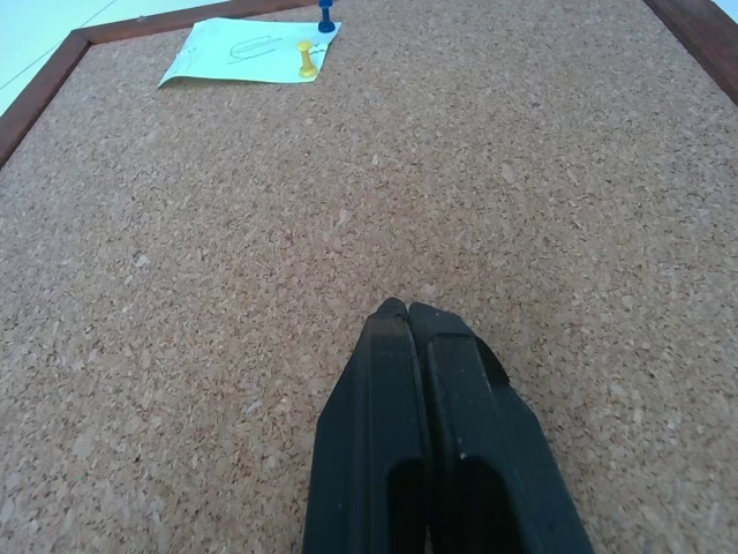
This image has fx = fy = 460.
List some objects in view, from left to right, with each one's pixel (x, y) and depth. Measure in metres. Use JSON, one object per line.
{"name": "cork board", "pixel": [189, 271], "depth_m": 0.128}
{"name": "green paper note", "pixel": [216, 49], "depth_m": 0.207}
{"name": "yellow push pin", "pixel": [308, 70], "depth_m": 0.181}
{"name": "blue push pin", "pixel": [325, 25], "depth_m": 0.199}

